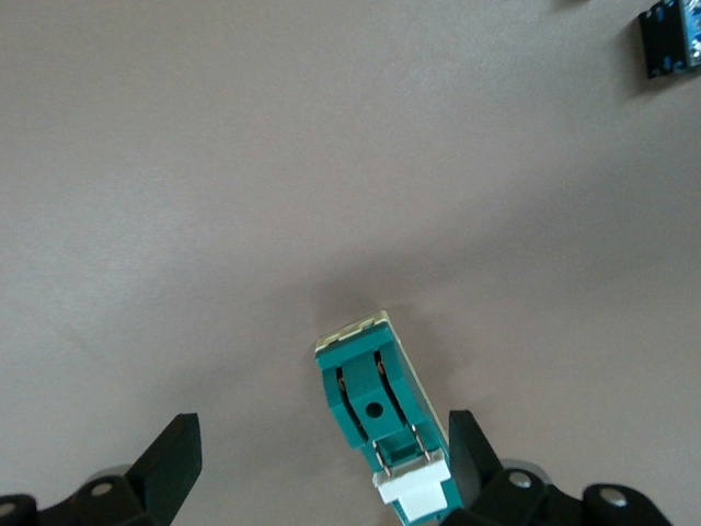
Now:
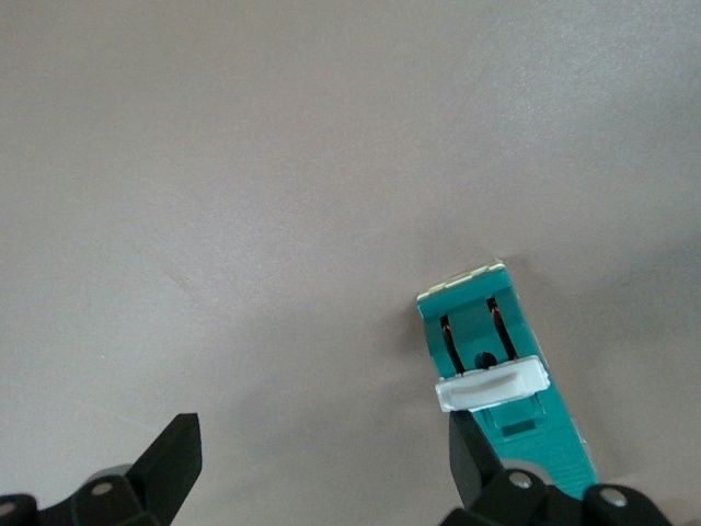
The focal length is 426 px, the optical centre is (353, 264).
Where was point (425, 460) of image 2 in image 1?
[330, 479]
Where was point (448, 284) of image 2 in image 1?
[341, 337]
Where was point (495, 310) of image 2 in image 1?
[380, 363]
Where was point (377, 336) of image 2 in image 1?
[280, 381]
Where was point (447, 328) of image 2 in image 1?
[342, 380]
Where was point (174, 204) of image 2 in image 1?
[59, 267]
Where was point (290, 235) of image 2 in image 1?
[190, 295]
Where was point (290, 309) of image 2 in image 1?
[195, 363]
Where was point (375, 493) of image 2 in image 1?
[287, 513]
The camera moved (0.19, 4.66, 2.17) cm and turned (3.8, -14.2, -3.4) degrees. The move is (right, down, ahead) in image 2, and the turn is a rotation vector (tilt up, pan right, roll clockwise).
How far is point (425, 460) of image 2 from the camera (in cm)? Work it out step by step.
In image 1: (330, 479)
Lens distortion: small
Without the rotation = (330, 479) rotated by (-3.8, 14.2, 3.4) degrees = (423, 521)
Shift in y = 521 - 460 = 61 px
Pixels from centre = 521 - 264 = 257 px
Depth = (focal length × move down - pixels from centre × move ahead) / shift = (426 × 4.66 - 257 × 2.17) / 61 = (1985.16 - 557.69) / 61 = 1427.47 / 61 = 23.4 cm
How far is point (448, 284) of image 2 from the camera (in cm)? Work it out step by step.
In image 1: (341, 337)
Lens distortion: small
Without the rotation = (341, 337) rotated by (-3.8, 14.2, 3.4) degrees = (443, 371)
Shift in y = 371 - 284 = 87 px
Pixels from centre = 371 - 264 = 107 px
Depth = (focal length × move down - pixels from centre × move ahead) / shift = (426 × 4.66 - 107 × 2.17) / 87 = (1985.16 - 232.19) / 87 = 1752.97 / 87 = 20.1 cm
